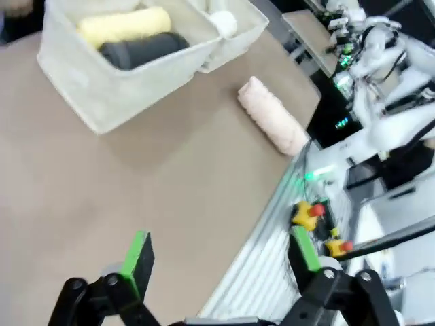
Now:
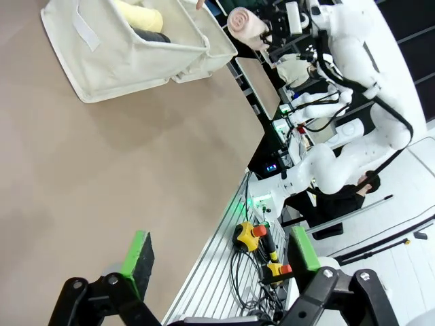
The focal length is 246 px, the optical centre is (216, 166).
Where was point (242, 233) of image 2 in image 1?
[298, 215]
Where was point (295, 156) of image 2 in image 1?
[362, 111]
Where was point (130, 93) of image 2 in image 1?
[148, 105]
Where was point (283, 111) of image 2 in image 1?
[342, 65]
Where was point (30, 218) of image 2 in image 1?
[64, 256]
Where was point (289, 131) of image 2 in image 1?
[352, 85]
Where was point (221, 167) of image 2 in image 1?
[264, 155]
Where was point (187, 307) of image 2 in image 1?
[236, 295]
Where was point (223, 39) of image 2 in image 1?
[251, 10]
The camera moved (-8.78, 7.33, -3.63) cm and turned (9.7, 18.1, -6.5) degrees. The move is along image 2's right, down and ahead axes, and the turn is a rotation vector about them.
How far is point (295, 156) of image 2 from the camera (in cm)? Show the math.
Same point in image 1: (362, 111)
Lens distortion: too large to triangulate
Depth: about 215.0 cm
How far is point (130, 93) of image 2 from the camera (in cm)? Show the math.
Same point in image 1: (148, 105)
Lens distortion: too large to triangulate
Depth: about 43.0 cm
